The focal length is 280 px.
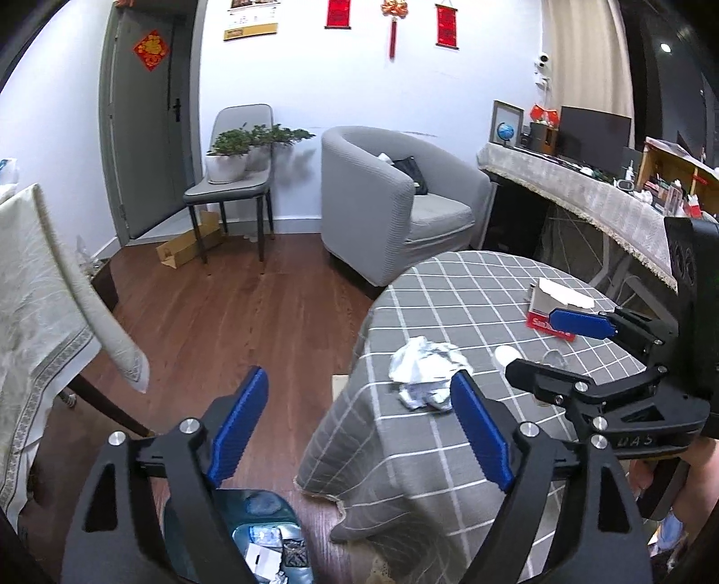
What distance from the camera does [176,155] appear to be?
1.878 m

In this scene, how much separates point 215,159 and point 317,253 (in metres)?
0.742

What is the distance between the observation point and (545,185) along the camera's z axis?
993mm

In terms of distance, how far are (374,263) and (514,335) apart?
2.603ft

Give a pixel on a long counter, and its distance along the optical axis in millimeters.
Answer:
(584,198), 771 millimeters

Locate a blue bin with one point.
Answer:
[265,548]

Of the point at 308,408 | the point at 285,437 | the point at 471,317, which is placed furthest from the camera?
the point at 308,408

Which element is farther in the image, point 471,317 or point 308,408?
point 308,408

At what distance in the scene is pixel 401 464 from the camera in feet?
0.530

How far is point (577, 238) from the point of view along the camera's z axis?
121.8 cm

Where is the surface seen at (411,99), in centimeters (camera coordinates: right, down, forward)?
(30.9, -113.0, 125.6)

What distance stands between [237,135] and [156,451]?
129.7cm

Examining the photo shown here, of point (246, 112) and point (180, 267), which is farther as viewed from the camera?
point (180, 267)

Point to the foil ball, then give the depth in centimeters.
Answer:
[425, 373], 18.4 centimeters

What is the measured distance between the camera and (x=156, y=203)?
1818mm

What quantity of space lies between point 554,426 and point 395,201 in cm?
79.1

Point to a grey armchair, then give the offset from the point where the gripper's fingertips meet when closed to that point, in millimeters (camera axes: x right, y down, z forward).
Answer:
(396, 202), offset (124, -340, 717)

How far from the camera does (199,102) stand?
1.106m

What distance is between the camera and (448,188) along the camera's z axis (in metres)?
1.264

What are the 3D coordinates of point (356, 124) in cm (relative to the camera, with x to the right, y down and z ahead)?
(-0.8, -97.3, 133.0)

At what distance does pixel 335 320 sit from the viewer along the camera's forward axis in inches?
41.63
